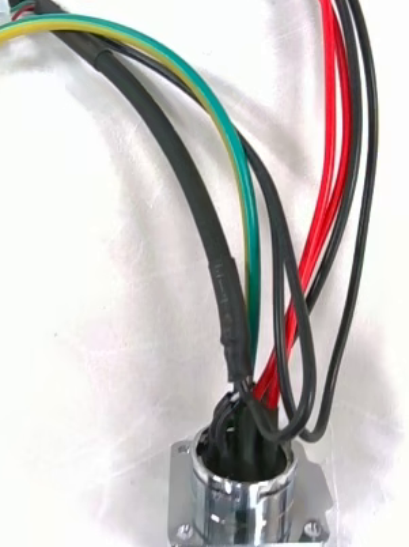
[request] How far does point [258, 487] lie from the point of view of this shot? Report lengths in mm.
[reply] 104
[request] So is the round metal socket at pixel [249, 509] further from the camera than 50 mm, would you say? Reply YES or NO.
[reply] YES
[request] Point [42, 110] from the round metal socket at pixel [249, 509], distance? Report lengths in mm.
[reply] 114
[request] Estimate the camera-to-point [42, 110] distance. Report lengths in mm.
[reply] 148
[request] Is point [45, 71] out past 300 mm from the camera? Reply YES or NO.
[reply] NO
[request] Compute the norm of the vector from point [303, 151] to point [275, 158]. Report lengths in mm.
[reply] 7
